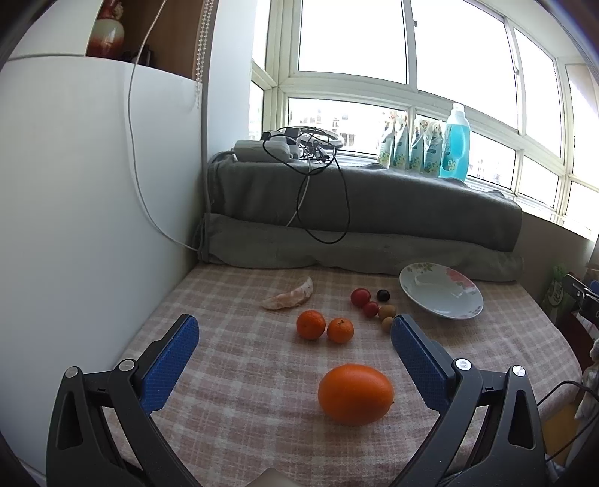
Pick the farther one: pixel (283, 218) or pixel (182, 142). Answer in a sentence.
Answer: Seen from the camera, of pixel (283, 218) and pixel (182, 142) the further one is pixel (283, 218).
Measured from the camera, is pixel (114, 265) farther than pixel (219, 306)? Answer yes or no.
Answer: no
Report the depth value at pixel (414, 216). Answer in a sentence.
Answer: Pixel (414, 216) is at a depth of 0.45 meters.
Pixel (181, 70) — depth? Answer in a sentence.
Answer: From where the picture was taken, pixel (181, 70) is about 0.32 meters away.
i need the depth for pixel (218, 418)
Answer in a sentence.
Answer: From the viewpoint of this photo, pixel (218, 418) is 0.19 meters away.
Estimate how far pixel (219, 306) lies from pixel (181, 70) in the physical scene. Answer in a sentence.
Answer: The straight-line distance between pixel (181, 70) and pixel (219, 306) is 0.47 meters.
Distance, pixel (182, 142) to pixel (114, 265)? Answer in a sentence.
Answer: From pixel (182, 142) to pixel (114, 265) it is 0.27 meters.
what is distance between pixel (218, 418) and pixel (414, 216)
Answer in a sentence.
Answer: Pixel (218, 418) and pixel (414, 216) are 0.50 meters apart.
